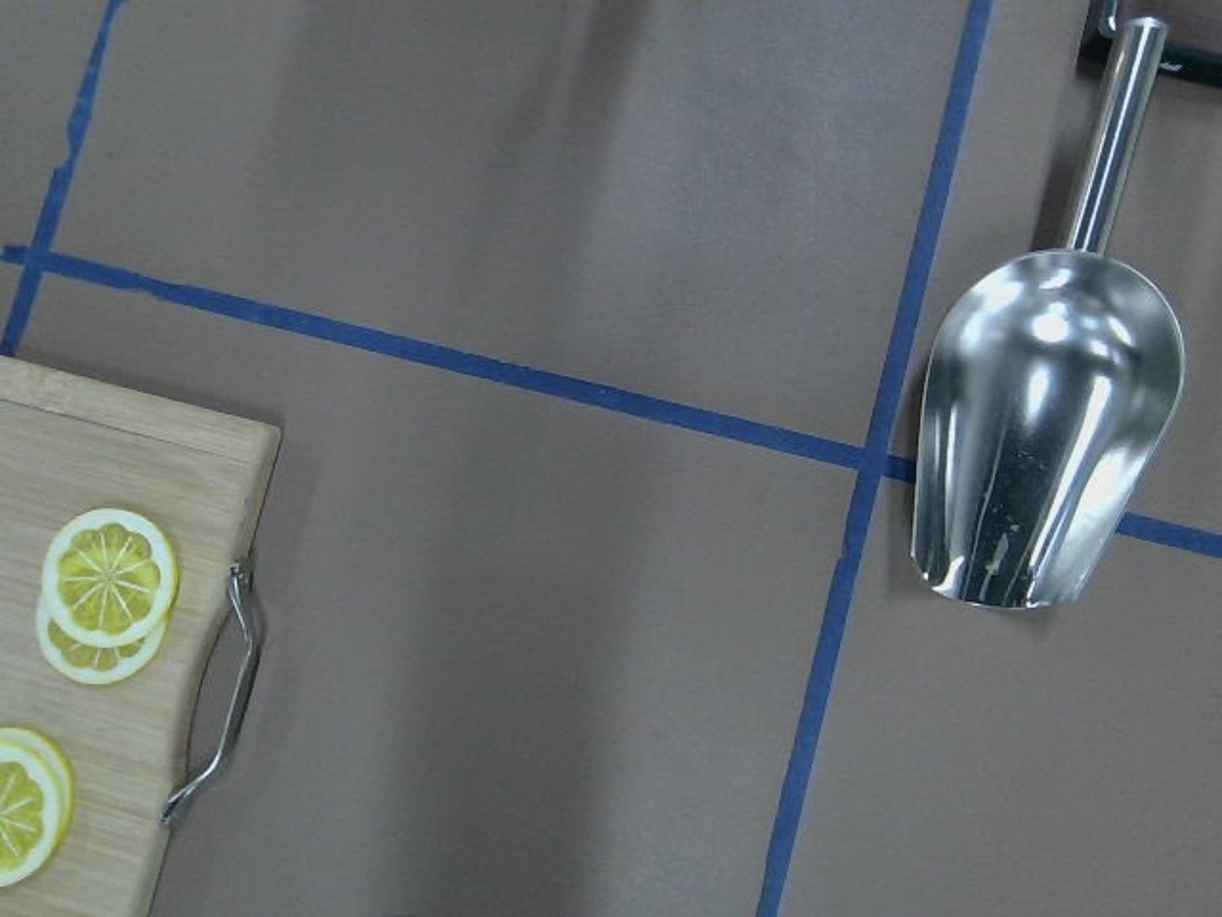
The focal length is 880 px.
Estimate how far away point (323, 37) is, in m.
0.42
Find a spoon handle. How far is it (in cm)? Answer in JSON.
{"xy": [1135, 58], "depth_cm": 34.6}
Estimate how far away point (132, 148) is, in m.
0.42
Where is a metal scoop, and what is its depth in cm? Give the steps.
Pixel: (1054, 381)
Endpoints: (987, 275), (1182, 375)
Apparent span = √((1182 - 987)² + (375 - 275)²) = 219 px
Real span ≈ 8.2 cm
Depth = focal length × real span / apparent span = 880 × 8.2 / 219 = 32.9 cm
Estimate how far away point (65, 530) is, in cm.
38.0
